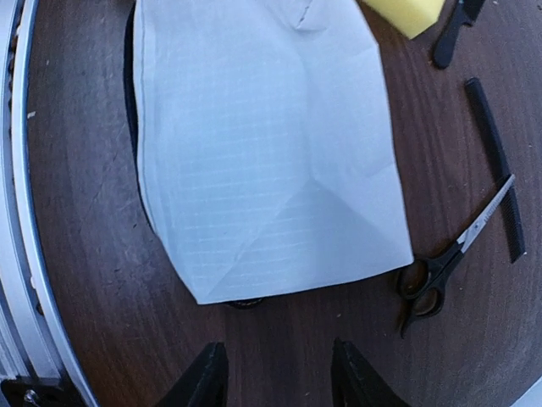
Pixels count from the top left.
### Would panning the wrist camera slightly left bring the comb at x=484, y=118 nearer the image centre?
No.

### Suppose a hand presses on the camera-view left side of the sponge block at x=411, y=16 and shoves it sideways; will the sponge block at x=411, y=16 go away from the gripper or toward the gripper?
Away from the gripper.

